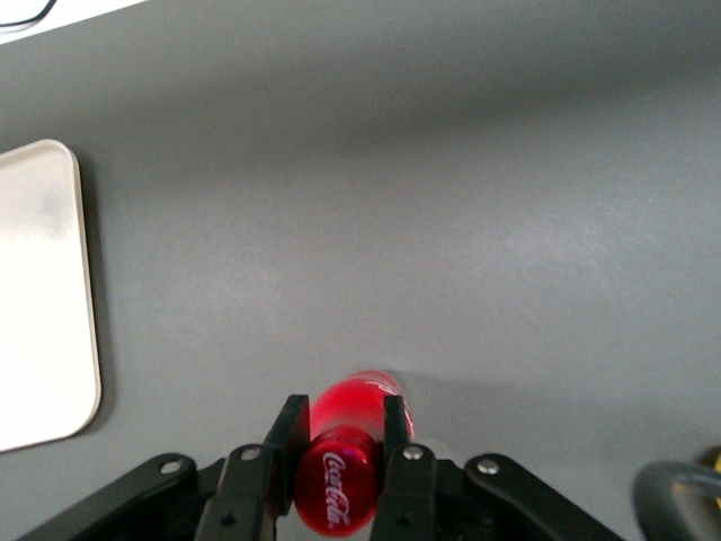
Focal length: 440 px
Out of point column 223, row 234 and point column 619, row 114, which one is the farther away? Answer: Point column 223, row 234
Out of point column 5, row 210 and point column 551, row 455, which one is the farther away? Answer: Point column 5, row 210
Out of point column 225, row 309 and point column 17, row 228, which one is the farther away? Answer: Point column 17, row 228
How distant is point column 619, row 114 from point column 225, row 309? A rough figure will do. Answer: Approx. 33cm
What's the camera depth reading for point column 213, row 413? A rough figure will do. Answer: Approx. 34cm
How far does point column 551, row 455 sit from point column 17, row 228? A rough figure will do. Answer: Approx. 50cm
Give the 3D distance separating point column 5, row 210 and point column 213, row 413. A rough figure will do. Answer: Approx. 29cm
